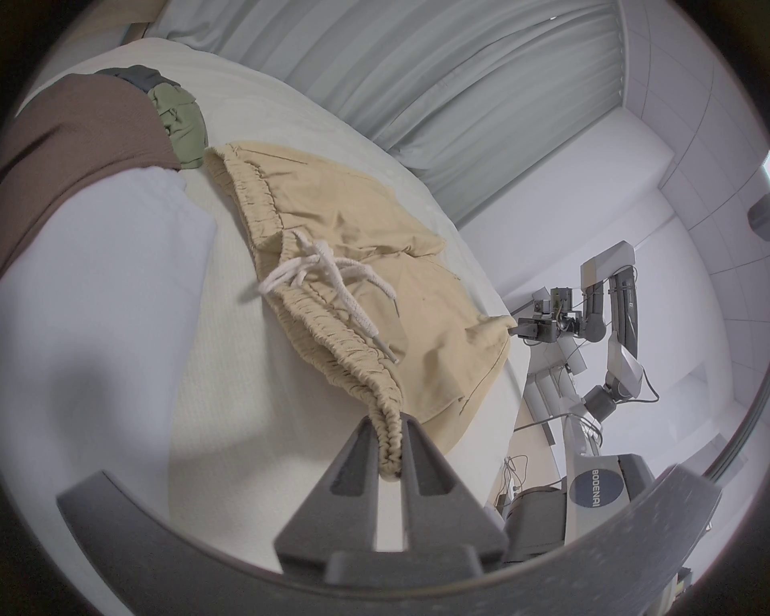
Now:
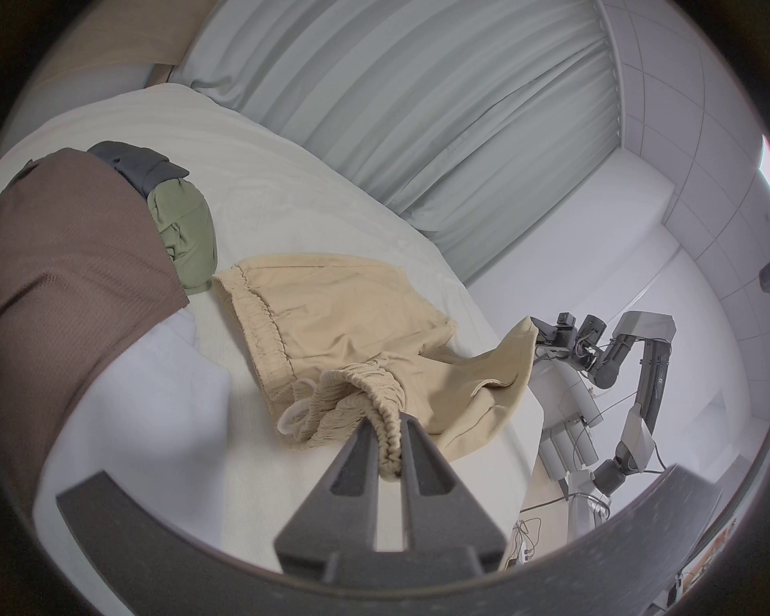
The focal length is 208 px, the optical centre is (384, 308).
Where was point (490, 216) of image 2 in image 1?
[482, 157]
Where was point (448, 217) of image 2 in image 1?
[438, 155]
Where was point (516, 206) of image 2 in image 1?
[509, 149]
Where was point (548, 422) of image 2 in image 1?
[533, 368]
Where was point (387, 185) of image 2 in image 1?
[374, 120]
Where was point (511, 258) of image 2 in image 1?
[502, 202]
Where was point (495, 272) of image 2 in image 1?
[486, 216]
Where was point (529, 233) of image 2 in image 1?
[522, 178]
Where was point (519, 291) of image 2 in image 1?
[510, 236]
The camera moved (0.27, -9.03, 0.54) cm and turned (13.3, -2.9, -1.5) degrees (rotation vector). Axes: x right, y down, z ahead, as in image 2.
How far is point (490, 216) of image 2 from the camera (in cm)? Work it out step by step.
In image 1: (482, 157)
Lens distortion: too large to triangulate
Depth by eye ≈ 161.3 cm
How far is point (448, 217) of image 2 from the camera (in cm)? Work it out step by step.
In image 1: (438, 155)
Lens distortion: too large to triangulate
Depth by eye ≈ 148.3 cm
